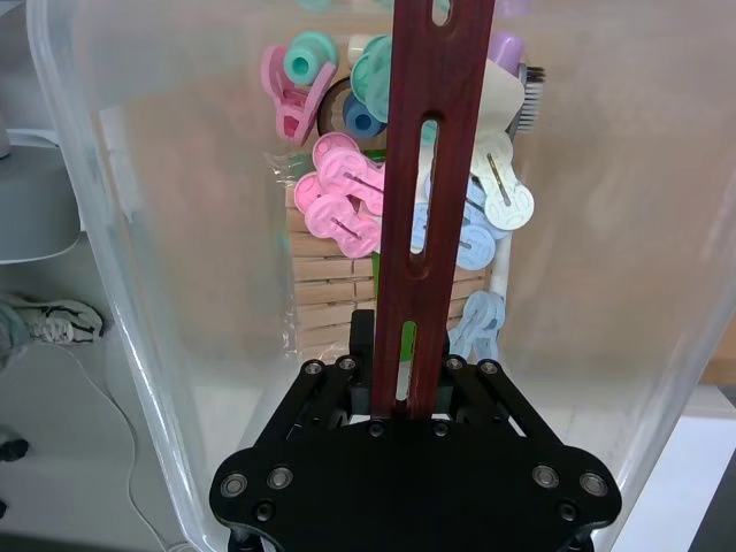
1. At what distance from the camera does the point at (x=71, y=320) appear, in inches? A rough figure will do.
Approximately 42 inches
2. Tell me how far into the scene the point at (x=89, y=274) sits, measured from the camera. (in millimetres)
Approximately 1048 millimetres
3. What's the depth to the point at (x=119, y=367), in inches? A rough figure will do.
Approximately 46 inches
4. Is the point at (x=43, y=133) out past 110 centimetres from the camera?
Nope
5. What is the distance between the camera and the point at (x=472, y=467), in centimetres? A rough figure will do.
Approximately 11 centimetres
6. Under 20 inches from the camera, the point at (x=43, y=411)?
Nope
